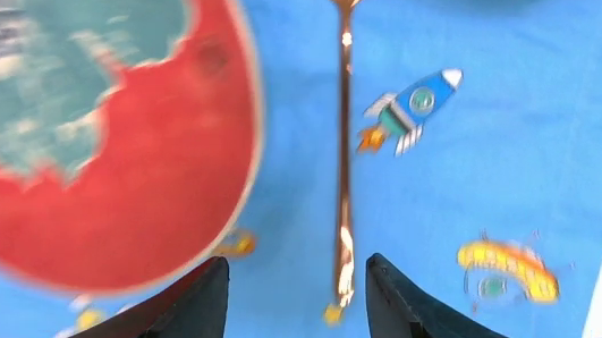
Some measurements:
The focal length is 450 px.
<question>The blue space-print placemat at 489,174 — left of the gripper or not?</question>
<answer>no</answer>
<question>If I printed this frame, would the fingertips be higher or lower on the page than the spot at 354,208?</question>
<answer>In the frame, the fingertips appear lower than the spot at 354,208.</answer>
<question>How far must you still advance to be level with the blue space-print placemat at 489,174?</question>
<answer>That'd be 7.1 cm.</answer>
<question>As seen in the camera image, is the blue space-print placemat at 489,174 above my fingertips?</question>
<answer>Yes.</answer>
